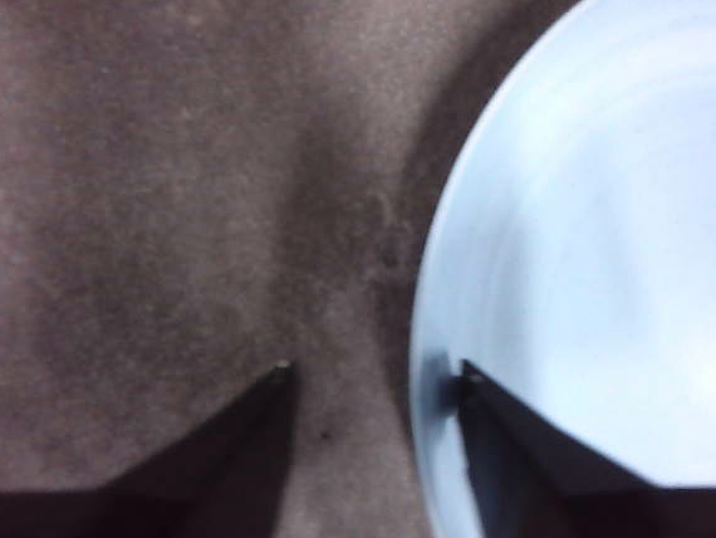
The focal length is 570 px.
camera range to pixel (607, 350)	14.1 centimetres
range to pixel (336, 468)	14.1 centimetres
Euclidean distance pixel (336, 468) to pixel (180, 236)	6.8 centimetres
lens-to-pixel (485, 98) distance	14.7 centimetres
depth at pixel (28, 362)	13.2 centimetres
